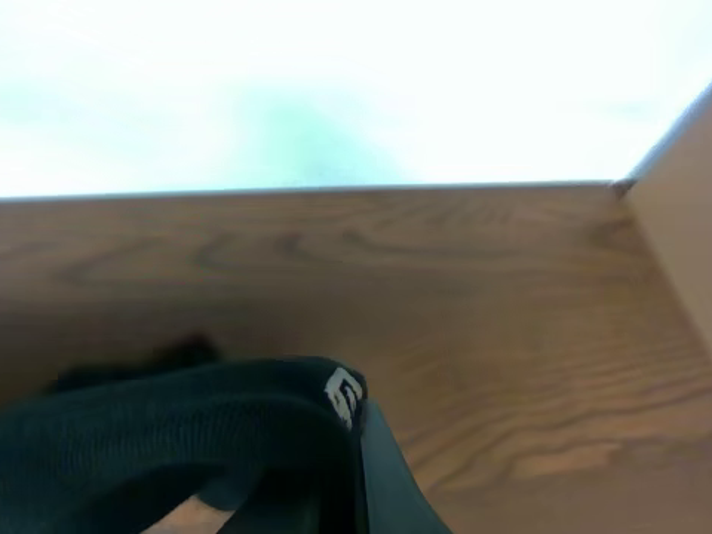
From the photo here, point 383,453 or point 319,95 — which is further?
point 319,95

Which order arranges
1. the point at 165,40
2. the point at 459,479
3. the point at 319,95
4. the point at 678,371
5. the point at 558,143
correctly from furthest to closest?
1. the point at 558,143
2. the point at 678,371
3. the point at 319,95
4. the point at 459,479
5. the point at 165,40

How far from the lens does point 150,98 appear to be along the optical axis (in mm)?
442

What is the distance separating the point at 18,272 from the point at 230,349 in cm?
23.4

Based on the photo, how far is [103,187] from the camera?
527 millimetres

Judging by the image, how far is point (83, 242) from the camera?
50.5 cm

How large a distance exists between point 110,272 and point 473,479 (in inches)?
16.20

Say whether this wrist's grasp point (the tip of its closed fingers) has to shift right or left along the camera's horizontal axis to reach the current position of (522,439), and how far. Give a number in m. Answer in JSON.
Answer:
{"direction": "right", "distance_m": 0.163}

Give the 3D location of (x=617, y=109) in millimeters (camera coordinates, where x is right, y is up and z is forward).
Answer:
(299, 181, 557)

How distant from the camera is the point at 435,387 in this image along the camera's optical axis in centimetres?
48.0

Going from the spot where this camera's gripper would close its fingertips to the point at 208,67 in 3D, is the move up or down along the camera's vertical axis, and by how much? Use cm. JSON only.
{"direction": "up", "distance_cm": 21.4}

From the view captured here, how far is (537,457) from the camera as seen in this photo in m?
0.458

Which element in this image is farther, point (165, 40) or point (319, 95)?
point (319, 95)

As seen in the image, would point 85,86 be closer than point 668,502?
Yes

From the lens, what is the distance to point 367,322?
50.6 centimetres

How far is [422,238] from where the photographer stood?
0.575 meters

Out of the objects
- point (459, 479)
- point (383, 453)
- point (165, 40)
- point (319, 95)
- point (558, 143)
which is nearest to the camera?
point (383, 453)

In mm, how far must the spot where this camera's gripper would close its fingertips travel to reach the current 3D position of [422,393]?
396

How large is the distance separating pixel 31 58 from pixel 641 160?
69.0 centimetres

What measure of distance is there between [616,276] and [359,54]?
0.401 meters

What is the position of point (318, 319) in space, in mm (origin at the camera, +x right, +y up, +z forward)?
(-40, -55, 500)

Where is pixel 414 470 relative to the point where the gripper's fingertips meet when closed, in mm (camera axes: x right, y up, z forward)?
(56, -149, 340)

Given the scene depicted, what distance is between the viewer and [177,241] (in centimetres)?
52.3

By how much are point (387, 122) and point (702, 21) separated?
31.6 cm

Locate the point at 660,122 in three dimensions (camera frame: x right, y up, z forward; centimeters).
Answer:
(36.7, 17.5, 58.9)

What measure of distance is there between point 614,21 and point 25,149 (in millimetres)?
587

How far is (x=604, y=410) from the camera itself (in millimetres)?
494
